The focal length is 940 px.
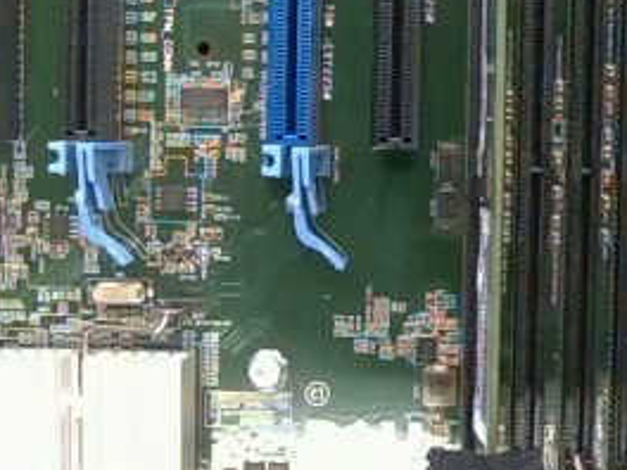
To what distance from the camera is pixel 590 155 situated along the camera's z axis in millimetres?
184

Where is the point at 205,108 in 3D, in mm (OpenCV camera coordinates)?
(-22, -26, 195)

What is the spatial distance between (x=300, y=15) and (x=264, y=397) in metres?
0.078

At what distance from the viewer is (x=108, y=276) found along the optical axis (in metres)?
0.201

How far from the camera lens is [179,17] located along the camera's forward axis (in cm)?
19.5

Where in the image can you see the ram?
(502,84)

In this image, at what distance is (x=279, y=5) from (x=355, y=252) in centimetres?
5.2

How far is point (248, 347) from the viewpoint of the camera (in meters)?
0.198

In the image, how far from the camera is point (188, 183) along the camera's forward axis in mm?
197

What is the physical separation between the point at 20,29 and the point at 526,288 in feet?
0.380

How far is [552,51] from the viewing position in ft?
0.601

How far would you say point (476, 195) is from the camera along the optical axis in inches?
7.27

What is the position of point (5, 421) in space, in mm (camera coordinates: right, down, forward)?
(-60, 37, 196)

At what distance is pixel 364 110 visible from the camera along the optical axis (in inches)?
7.53

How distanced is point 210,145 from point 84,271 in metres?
0.037
